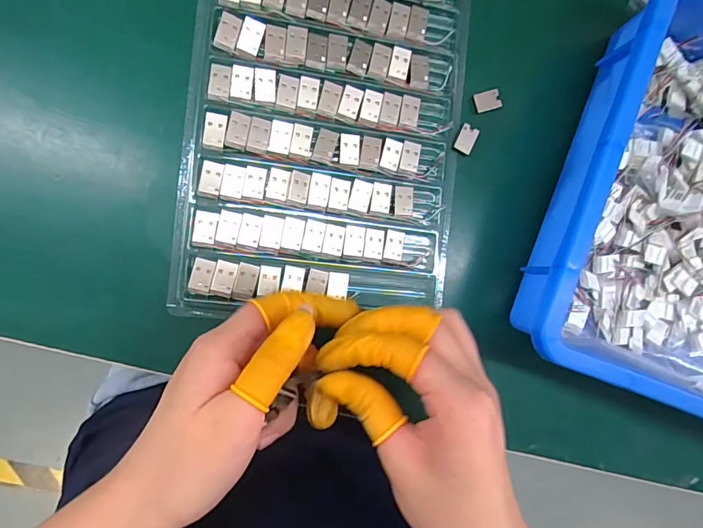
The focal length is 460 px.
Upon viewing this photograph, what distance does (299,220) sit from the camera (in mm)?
271

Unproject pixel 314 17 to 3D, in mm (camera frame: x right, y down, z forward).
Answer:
(-22, -147, 272)

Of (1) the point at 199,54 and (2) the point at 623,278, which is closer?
(1) the point at 199,54

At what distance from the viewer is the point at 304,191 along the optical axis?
0.271 metres

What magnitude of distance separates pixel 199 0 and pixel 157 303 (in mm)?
176

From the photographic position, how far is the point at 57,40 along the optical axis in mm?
251

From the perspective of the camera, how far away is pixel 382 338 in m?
0.219

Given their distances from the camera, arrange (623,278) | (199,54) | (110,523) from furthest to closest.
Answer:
(623,278) → (199,54) → (110,523)

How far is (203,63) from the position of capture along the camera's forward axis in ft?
0.858

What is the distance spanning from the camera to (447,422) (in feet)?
0.649

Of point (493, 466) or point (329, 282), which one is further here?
point (329, 282)

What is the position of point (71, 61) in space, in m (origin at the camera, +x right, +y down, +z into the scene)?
(-0.155, -0.112, 0.252)

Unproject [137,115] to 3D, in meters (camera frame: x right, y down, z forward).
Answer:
(-0.122, -0.085, 0.261)

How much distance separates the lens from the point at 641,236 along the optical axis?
30.1cm

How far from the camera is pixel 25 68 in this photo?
0.247 meters

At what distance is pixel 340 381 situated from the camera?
223 mm

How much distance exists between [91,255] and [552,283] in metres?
0.257

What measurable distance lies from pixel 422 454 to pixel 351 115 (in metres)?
0.193

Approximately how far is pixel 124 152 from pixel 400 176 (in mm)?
162

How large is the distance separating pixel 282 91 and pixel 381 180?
79mm

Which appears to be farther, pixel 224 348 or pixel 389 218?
pixel 389 218

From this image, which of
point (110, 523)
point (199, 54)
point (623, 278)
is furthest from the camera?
point (623, 278)

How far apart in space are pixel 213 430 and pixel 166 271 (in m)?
0.111
